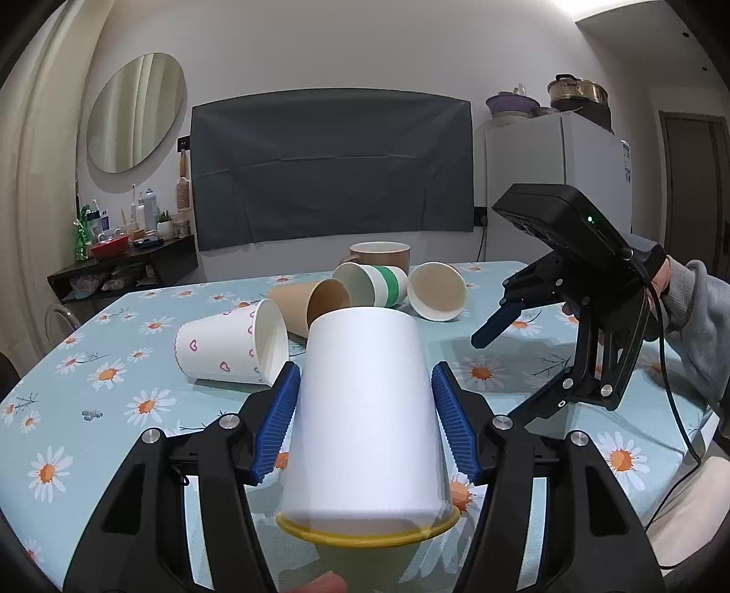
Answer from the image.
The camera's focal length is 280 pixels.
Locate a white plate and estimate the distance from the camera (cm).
not in view
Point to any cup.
<365, 411>
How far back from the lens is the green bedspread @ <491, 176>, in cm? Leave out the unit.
not found
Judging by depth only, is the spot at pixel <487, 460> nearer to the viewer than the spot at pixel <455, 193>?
yes
